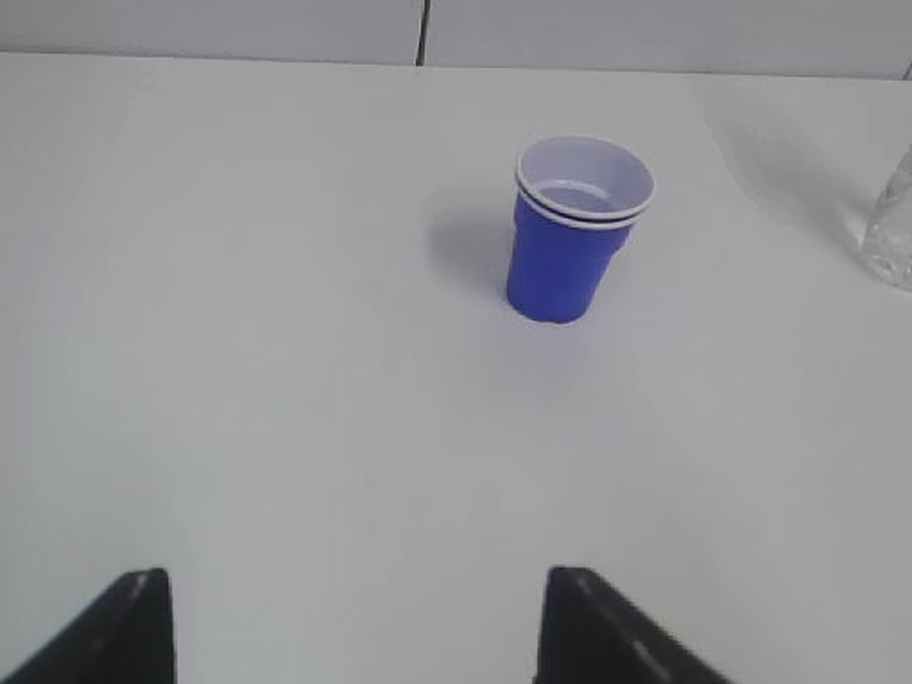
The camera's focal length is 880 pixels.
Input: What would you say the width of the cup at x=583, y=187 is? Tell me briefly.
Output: That'd be about 5.8 centimeters.
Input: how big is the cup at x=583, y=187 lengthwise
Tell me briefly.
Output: That's around 10.2 centimeters.
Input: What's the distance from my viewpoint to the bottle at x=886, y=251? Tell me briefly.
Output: That's 55.7 centimeters.
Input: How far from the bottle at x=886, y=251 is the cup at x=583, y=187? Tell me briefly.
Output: roughly 21.1 centimeters
